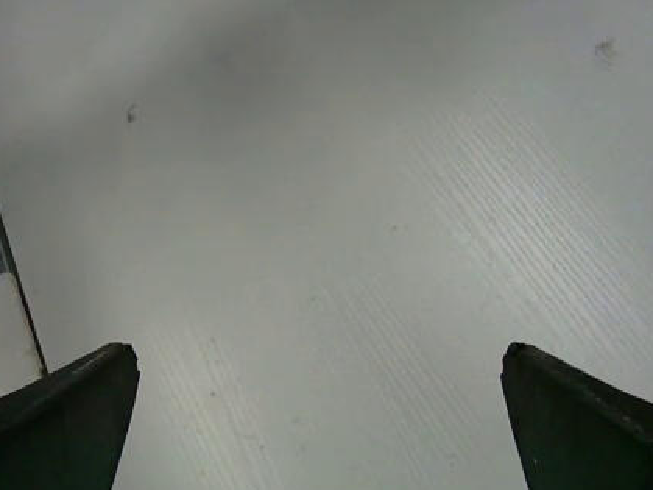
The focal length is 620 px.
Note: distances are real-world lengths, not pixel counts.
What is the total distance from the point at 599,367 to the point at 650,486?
26.9cm

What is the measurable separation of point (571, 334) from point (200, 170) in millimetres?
280

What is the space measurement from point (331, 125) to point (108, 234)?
18.7 cm

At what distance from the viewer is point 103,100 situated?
1.711 feet

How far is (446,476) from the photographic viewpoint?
32.8 centimetres

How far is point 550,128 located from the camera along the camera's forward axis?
0.390 m

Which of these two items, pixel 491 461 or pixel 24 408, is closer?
pixel 24 408

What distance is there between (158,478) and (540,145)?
1.037 feet

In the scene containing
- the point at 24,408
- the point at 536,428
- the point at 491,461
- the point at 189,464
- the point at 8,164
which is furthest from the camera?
the point at 8,164

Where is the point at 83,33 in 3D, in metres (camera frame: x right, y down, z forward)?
(-0.223, -0.193, 0.564)

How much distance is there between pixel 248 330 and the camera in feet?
1.303

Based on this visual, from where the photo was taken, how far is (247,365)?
38.8 cm

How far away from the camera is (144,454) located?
38.5 centimetres

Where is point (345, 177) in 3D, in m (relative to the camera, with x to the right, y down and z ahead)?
(0.013, -0.046, 0.421)

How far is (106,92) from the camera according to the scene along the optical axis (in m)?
0.524

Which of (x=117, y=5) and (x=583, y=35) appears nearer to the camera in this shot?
(x=583, y=35)

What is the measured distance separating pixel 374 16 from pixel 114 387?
1.307 feet

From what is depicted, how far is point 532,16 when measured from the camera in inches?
16.77

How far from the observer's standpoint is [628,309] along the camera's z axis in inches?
13.15

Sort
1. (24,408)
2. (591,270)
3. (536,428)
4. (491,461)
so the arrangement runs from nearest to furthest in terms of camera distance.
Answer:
(24,408), (536,428), (491,461), (591,270)

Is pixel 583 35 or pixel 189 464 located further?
pixel 583 35

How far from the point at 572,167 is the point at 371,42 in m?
0.175

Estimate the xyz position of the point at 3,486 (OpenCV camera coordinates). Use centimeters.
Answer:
(-4.8, 3.6, 8.8)
